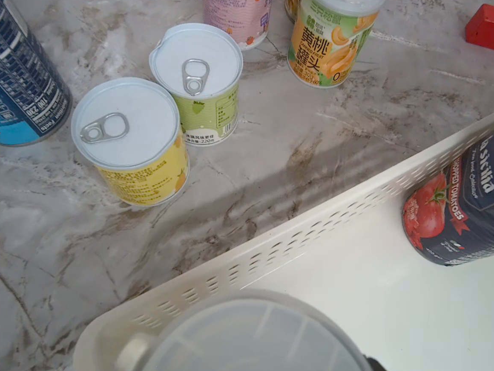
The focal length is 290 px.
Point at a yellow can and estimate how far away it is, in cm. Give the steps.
Position in the image: (124, 128)
Edge pixels: (98, 170), (177, 106)
Apparent size = √((177 - 98)² + (170 - 106)²) = 102 px
Actual size ≈ 7.0 cm
Distance from the camera = focal length × actual size / apparent size = 290 × 7.0 / 102 = 19.9 cm
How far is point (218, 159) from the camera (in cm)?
27.3
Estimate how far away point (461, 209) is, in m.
0.198
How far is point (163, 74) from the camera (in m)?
0.226
